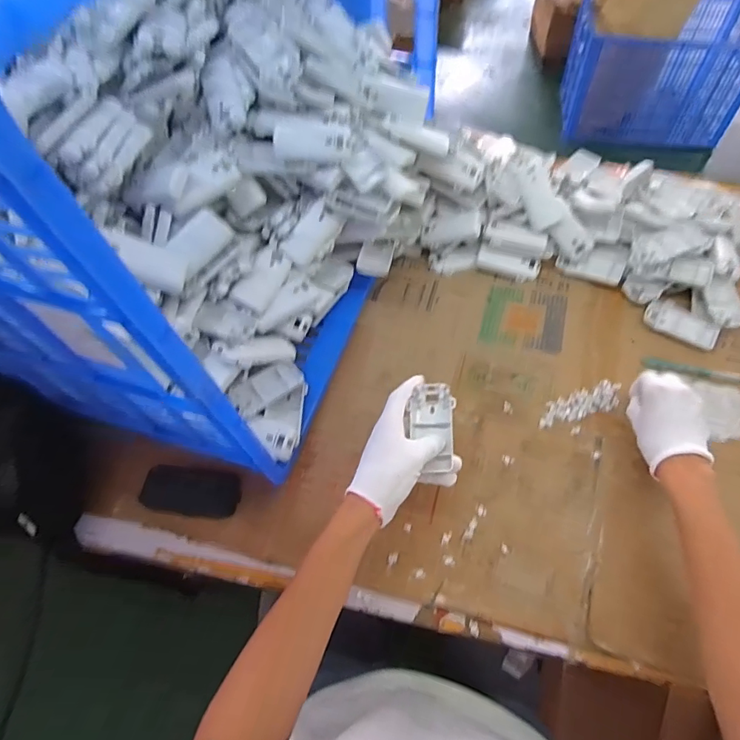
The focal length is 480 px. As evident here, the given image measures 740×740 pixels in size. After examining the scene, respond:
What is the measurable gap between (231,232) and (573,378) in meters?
0.465

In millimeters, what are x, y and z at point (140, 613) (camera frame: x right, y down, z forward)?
(-457, 492, 991)

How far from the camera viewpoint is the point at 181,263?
0.548 meters

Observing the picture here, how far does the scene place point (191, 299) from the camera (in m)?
0.572

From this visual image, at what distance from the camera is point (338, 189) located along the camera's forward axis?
61.2 cm

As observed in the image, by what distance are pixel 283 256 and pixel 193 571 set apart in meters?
0.387

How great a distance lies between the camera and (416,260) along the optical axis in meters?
0.729

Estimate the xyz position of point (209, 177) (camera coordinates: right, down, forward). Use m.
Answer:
(-0.179, -0.218, 0.565)

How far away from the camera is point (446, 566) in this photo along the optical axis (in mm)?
509

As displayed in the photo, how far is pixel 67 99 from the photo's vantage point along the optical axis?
1.647 feet

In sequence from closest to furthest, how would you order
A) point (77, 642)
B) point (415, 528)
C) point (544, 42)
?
point (415, 528), point (77, 642), point (544, 42)

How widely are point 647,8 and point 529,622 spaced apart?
191.2cm

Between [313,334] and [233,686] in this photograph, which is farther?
[313,334]

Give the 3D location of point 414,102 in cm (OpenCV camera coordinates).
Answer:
(6.3, -36.2, 65.3)

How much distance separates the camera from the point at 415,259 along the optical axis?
0.731 meters

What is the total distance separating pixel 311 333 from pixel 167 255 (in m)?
0.189

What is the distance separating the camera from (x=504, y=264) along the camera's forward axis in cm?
69.0

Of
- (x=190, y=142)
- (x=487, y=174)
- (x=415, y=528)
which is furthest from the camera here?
(x=487, y=174)

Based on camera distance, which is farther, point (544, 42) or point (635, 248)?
point (544, 42)

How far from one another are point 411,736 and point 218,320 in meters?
0.479

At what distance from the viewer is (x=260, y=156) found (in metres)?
0.623

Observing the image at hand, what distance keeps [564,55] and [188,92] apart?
75.19 inches

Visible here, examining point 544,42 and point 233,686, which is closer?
point 233,686
